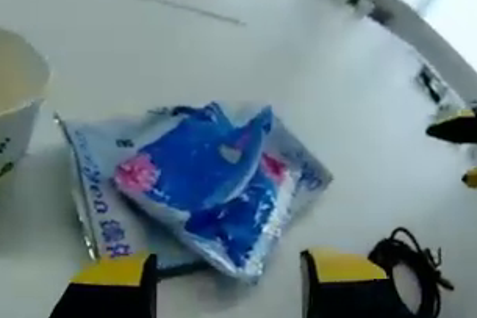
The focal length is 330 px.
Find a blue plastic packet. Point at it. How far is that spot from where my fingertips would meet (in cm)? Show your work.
Where the fingertips would meet: at (212, 241), depth ≈ 12.4 cm
Blue plastic packet: at (205, 177), depth ≈ 21.1 cm
Forward = object depth - fingertip depth = 21.1 - 12.4 = 8.7 cm
Right of the fingertips ≈ -0.6 cm
Down from the fingertips ≈ -0.9 cm
Total distance = √(forward² + right² + down²) = √(8.7² + (-0.6)² + (-0.9)²) = 8.8 cm
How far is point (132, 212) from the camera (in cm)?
19.0
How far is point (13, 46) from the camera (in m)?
0.145
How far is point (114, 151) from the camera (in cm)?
21.5
